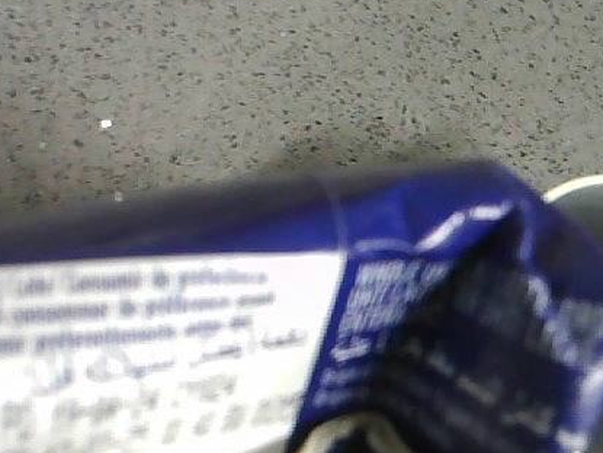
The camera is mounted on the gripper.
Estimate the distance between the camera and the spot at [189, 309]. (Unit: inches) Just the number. 2.4
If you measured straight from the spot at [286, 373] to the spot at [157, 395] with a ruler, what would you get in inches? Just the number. 0.5
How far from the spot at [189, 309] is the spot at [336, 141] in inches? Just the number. 9.7
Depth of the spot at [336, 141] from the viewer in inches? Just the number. 11.9
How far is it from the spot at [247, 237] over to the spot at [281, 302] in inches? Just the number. 0.3
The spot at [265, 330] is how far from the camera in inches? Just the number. 2.6
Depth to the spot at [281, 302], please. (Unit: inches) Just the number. 2.6
